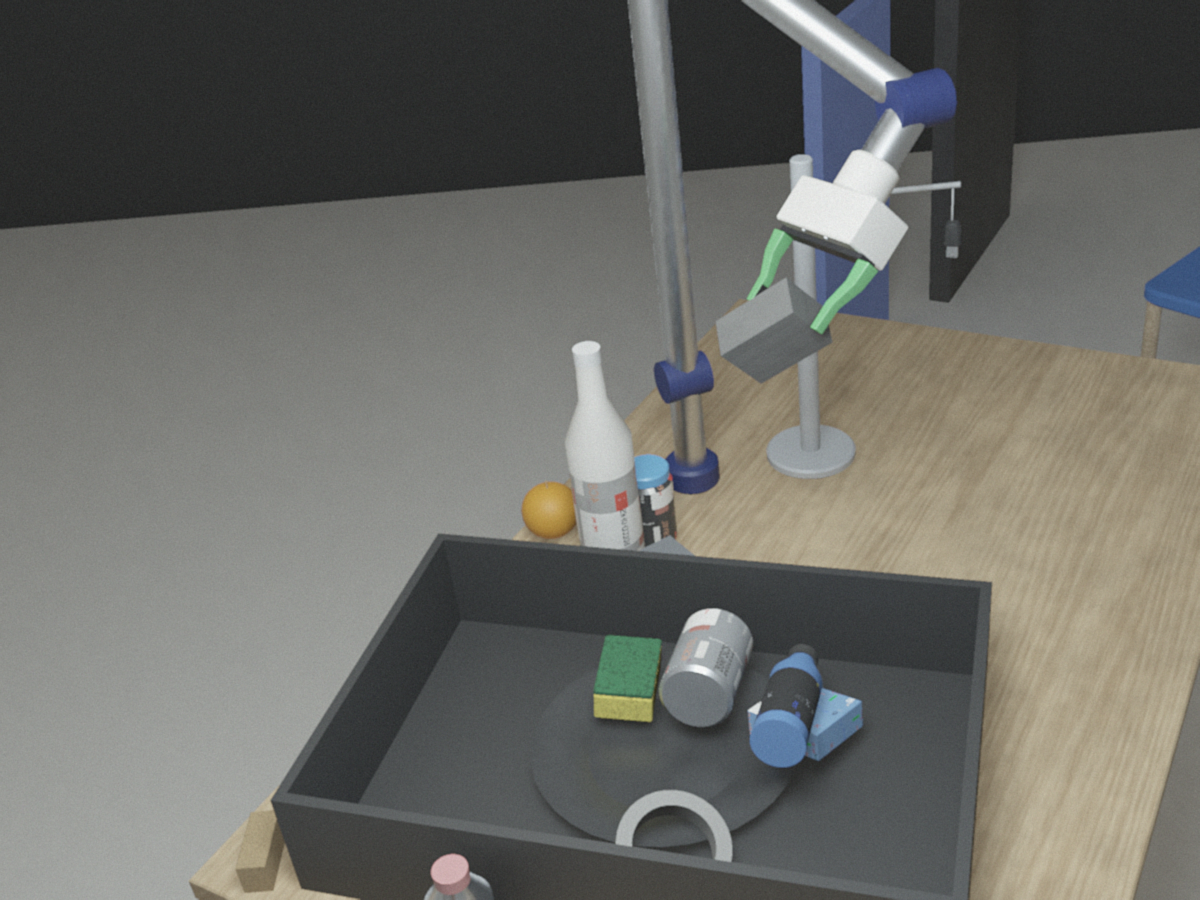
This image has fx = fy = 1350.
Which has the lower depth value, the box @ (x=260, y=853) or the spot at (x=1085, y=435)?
box @ (x=260, y=853)

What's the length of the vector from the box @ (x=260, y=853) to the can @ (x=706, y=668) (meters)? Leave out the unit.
0.45

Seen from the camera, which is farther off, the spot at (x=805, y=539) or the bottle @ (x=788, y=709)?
spot at (x=805, y=539)

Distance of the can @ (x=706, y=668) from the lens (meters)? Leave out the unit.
1.30

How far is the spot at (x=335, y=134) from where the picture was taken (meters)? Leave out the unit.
4.46

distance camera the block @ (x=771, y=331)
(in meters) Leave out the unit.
1.30

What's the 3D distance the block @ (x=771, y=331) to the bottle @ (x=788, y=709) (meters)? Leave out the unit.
0.36

